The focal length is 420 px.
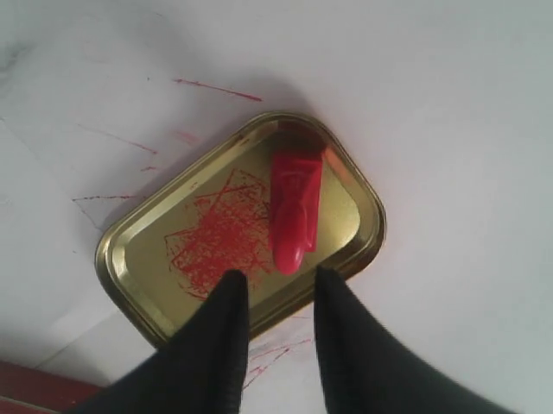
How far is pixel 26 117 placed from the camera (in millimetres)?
201

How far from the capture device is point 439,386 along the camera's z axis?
0.217ft

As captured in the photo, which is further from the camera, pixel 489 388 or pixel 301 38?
pixel 489 388

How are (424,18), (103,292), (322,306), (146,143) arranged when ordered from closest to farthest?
(322,306)
(424,18)
(146,143)
(103,292)

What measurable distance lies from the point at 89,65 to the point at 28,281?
0.399 ft

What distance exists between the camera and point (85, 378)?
0.244m

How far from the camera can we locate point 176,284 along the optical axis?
21.7 cm

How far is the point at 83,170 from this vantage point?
0.674ft

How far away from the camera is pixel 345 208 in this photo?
19.5cm

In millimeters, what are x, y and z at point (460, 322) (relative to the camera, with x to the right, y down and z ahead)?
(89, 65, 207)

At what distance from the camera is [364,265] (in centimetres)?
20.1

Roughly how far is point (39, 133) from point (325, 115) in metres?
0.134

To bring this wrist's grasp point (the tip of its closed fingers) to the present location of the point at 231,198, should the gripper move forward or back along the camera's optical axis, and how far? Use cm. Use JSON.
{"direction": "forward", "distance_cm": 8.0}

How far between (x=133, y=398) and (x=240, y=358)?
0.157ft

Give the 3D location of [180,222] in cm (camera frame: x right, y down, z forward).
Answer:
(-4.6, 1.7, 20.7)

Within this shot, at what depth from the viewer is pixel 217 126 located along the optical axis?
19.1cm

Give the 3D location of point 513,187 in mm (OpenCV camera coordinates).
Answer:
(102, 0, 185)

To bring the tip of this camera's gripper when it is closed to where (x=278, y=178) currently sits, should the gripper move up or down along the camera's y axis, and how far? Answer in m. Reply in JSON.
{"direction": "up", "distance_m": 0.035}

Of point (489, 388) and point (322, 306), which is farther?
point (489, 388)

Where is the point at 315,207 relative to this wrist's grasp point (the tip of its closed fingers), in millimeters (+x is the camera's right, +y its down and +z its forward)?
(16, -24, 60)

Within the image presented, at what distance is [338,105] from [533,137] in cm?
8.1

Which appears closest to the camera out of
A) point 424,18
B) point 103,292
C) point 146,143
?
point 424,18

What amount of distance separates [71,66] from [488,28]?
176 mm

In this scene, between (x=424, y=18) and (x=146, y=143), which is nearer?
(x=424, y=18)

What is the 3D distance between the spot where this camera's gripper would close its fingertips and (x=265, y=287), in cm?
9.4

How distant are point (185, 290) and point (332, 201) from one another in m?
0.088

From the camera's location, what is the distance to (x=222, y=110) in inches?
7.44
